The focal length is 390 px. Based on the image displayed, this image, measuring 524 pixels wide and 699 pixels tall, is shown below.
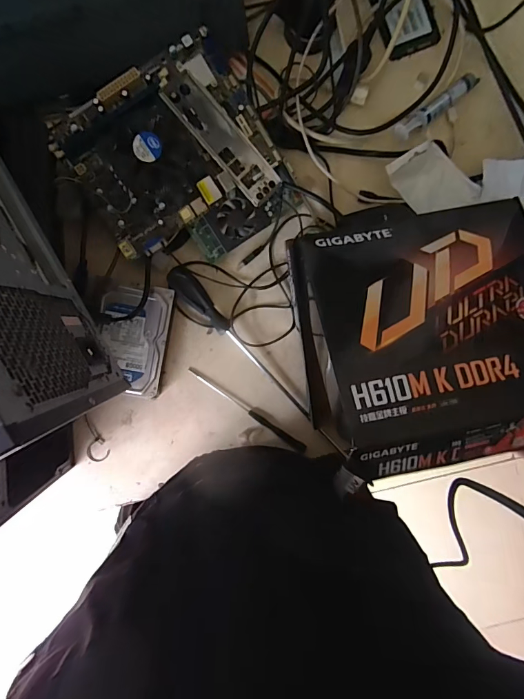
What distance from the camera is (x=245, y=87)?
46.8 centimetres

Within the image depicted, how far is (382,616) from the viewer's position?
1.208 feet

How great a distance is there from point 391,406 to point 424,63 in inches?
17.27

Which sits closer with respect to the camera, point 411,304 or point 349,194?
point 411,304

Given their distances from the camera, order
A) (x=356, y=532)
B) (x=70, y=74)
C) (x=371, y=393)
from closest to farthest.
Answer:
(x=371, y=393), (x=356, y=532), (x=70, y=74)

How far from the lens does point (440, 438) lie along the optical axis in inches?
14.44

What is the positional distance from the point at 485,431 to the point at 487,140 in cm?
37.8

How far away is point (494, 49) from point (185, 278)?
48.4cm

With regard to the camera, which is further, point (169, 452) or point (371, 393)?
point (169, 452)

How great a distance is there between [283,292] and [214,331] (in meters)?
0.10

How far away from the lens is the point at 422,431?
36.1 cm

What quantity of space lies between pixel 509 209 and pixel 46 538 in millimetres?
2115

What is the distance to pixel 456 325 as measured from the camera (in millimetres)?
379

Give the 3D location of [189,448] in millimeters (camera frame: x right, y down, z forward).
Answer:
(-100, 136, 537)

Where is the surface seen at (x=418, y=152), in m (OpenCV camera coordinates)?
(0.185, -0.233, 0.463)

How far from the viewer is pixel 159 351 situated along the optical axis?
0.50m

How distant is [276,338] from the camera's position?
521 mm

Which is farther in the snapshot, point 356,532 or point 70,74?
point 70,74

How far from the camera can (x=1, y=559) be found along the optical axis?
66.61 inches

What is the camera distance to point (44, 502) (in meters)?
1.81

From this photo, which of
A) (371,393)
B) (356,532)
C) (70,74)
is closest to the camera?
(371,393)

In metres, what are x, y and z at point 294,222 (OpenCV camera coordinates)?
(0.042, -0.163, 0.502)

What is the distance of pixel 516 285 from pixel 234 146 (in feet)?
1.10
